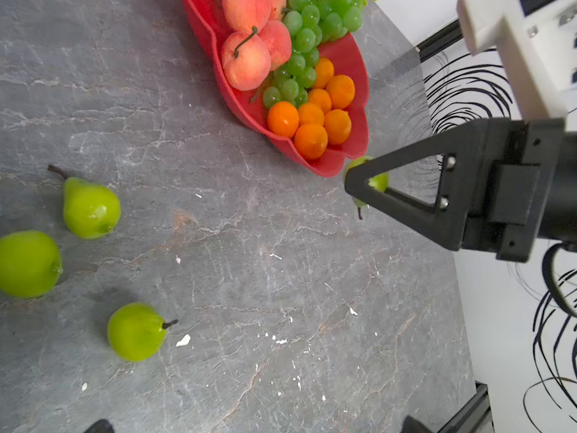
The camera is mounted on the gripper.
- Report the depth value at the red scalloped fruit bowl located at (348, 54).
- 36.5 cm
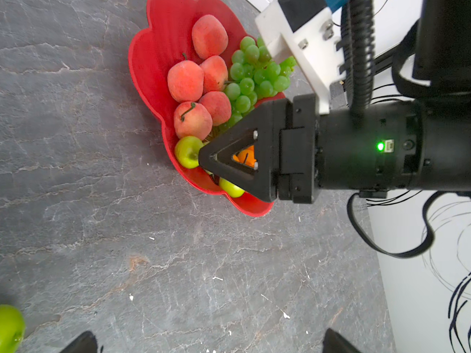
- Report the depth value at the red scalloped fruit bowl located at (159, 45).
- 25.4 cm
